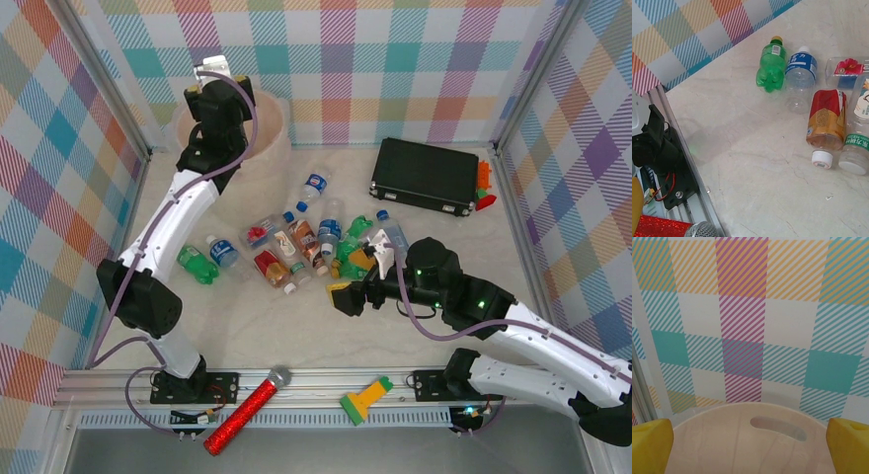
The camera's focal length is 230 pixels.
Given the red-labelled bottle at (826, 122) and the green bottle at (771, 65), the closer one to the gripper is the red-labelled bottle.
